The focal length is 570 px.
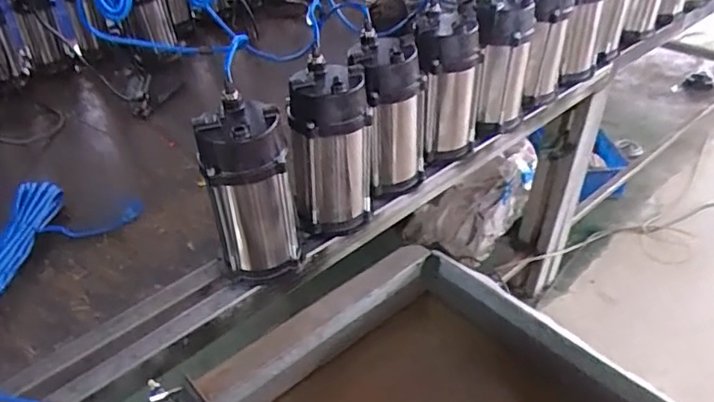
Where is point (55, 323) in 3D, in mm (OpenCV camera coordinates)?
(-437, 177, 793)

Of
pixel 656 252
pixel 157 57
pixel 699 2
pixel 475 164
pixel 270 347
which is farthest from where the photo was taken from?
pixel 656 252

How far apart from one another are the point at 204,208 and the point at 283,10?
33.50 inches

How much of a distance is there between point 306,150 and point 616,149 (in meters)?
1.939

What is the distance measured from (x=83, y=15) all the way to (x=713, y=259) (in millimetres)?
1991

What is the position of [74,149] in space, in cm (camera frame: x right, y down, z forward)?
(-61.9, -11.4, 120.8)

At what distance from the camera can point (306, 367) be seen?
80.6cm

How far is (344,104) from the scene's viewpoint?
82.0 cm

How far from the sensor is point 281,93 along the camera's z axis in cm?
115.1

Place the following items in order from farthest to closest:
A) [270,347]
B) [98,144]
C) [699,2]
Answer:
[699,2], [98,144], [270,347]

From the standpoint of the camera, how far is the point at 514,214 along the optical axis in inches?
69.78

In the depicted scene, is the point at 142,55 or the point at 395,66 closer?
the point at 395,66

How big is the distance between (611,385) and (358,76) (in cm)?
54.3

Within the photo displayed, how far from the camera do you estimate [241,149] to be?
0.726 metres

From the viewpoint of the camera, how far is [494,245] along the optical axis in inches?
71.64

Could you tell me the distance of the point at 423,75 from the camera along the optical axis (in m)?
0.920

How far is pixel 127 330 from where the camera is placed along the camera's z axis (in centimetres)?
77.6

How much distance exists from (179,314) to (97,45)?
3.105 ft

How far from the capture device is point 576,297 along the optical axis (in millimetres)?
1813

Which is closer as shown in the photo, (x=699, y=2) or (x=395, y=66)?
(x=395, y=66)

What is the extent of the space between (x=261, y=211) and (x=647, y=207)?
179.1 cm

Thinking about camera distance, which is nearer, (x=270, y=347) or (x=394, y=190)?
(x=270, y=347)

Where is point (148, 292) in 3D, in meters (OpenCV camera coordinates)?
(-0.316, 0.139, 0.840)
